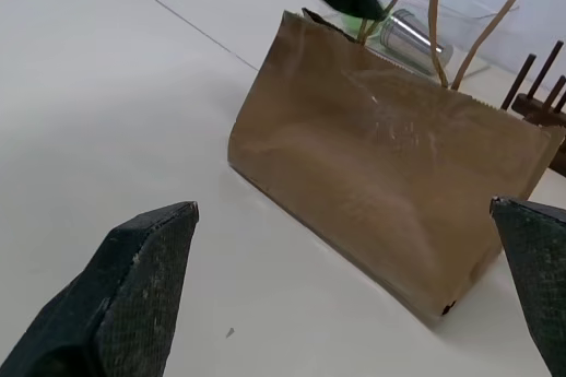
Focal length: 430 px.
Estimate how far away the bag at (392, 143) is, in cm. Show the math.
Physical span ~ 12.5 cm
Endpoints: (342, 253), (423, 77)
Span in pixels = sqrt((423 - 342)**2 + (253 - 77)**2) = 194 px
Depth = focal length * physical span / span in pixels = 430 * 12.5 / 194 = 27.7 cm
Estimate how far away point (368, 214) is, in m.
0.277
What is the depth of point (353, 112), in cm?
27.8
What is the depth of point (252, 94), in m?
0.316
